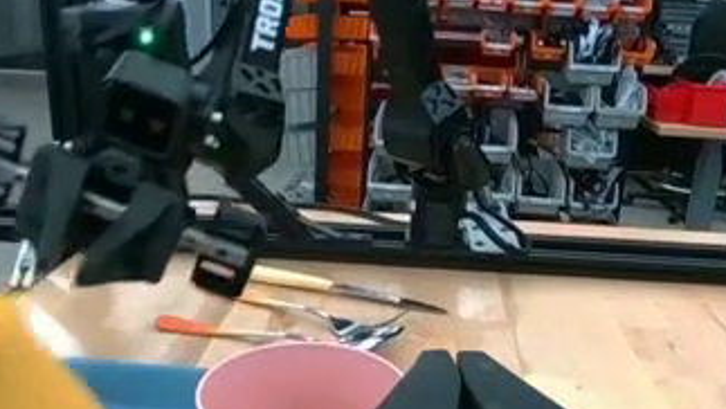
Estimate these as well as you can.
The actual distance between point (300, 232) and point (679, 95) is close to 1.79 metres.
The distance from the camera to point (652, 183) is 2.48 metres.
Point (556, 113) has a depth from the camera of 2.09 metres.
Looking through the camera, point (300, 232) is about 0.70 metres away.
